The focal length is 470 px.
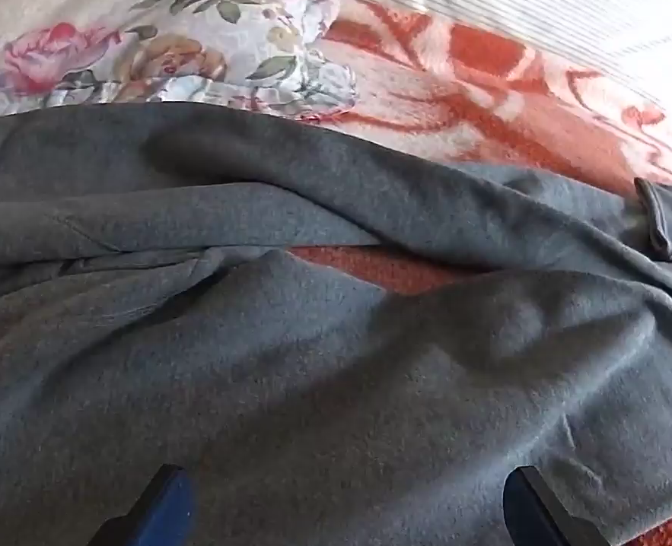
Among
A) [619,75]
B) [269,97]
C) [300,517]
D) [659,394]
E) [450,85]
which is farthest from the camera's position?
[619,75]

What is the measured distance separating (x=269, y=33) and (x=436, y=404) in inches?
13.83

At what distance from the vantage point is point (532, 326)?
0.238 m

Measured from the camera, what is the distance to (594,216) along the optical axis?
1.150ft

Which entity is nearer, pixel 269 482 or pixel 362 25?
pixel 269 482

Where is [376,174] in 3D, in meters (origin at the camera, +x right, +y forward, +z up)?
(0.023, 0.275, 0.059)

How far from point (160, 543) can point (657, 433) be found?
262 millimetres

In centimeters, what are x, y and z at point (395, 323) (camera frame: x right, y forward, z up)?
(3.2, 25.3, -2.7)

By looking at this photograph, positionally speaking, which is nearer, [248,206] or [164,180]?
[248,206]

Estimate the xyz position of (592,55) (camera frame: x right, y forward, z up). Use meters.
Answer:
(0.382, 0.588, 0.351)

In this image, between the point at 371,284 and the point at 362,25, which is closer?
the point at 371,284

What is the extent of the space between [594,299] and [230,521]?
0.225 m

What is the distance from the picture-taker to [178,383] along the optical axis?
19.7 centimetres

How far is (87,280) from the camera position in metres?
0.198

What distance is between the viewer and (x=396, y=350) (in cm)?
23.6

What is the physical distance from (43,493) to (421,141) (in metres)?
0.393

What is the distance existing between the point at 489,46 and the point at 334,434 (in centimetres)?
56.9

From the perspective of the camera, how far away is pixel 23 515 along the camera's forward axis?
0.139m

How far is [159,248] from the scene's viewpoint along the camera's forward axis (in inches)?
9.16

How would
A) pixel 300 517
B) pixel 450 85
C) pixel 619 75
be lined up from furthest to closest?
pixel 619 75 → pixel 450 85 → pixel 300 517

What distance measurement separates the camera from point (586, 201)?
1.160 ft

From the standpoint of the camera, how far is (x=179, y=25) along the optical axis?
35.1cm

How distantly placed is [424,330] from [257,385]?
9.4 cm
